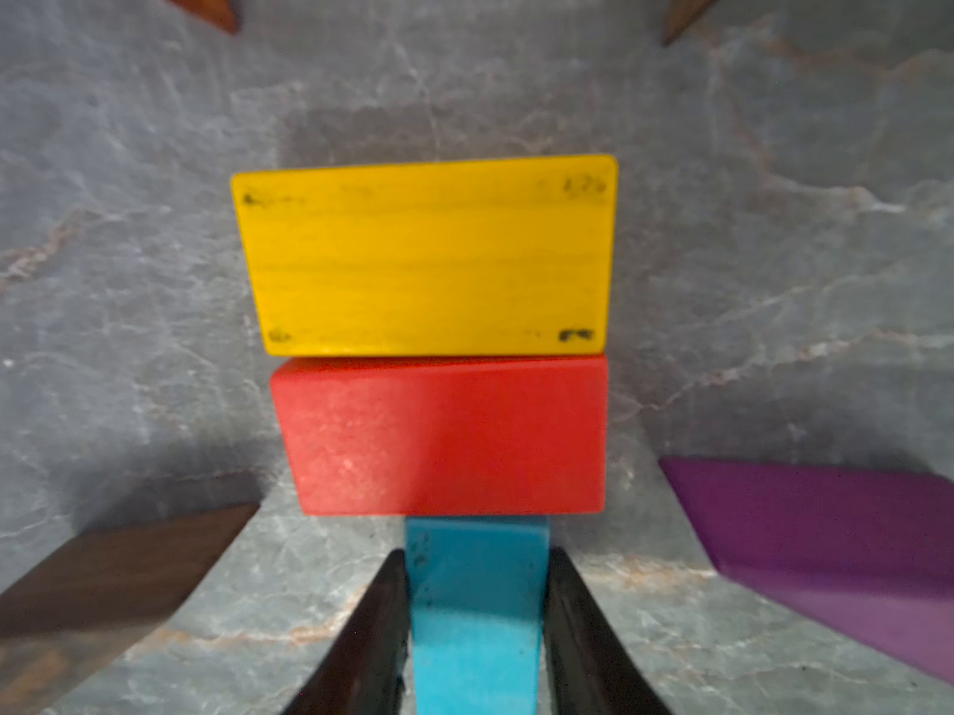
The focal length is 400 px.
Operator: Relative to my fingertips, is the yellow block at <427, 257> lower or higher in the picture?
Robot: Higher.
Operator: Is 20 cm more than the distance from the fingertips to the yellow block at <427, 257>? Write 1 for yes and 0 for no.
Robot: 1
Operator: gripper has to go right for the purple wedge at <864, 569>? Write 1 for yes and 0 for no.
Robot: 1
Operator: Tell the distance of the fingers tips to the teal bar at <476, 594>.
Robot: 0.9 cm.
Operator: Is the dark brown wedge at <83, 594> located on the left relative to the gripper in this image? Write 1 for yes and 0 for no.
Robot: 1
